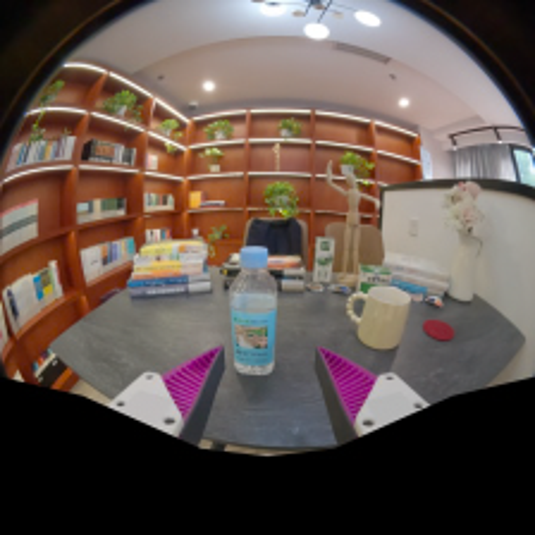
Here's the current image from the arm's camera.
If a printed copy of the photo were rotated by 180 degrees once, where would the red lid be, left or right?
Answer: left
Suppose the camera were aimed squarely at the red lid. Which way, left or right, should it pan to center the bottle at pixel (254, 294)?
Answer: left
